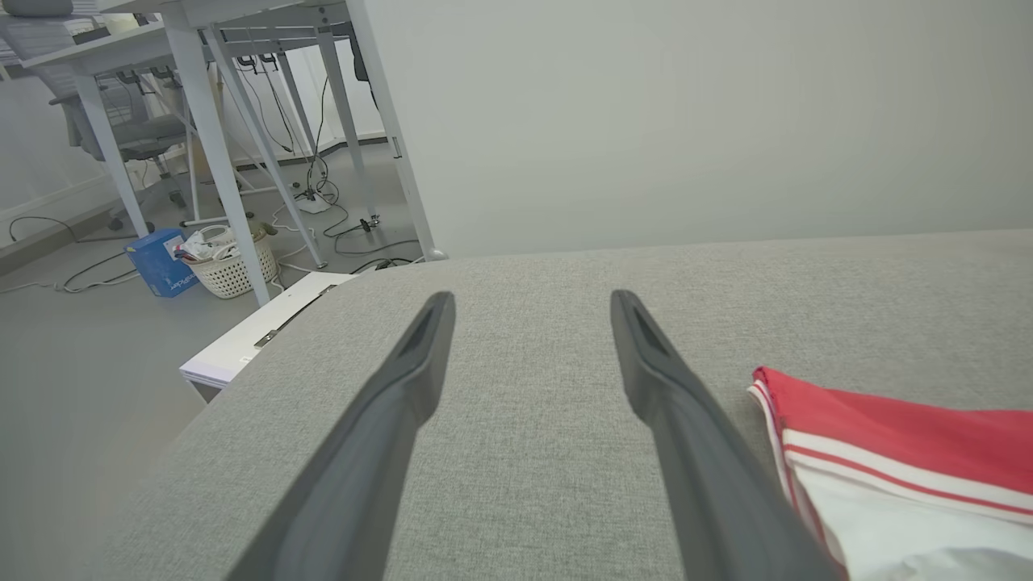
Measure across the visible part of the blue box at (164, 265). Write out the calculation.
Physical span ≈ 23.3 cm
Edge pixels: (150, 234), (178, 293)
Apparent span = √((178 − 150)² + (293 − 234)²) = 65 px
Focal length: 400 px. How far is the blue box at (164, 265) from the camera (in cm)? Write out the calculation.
Depth = focal length × physical span / apparent span = 400 × 23.3 / 65 = 143.4 cm
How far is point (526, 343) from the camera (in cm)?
30.5
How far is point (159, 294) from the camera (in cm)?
146.3
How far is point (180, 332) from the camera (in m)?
1.25
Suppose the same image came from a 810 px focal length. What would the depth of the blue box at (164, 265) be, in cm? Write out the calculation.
Depth = focal length × physical span / apparent span = 810 × 23.3 / 65 = 290.4 cm
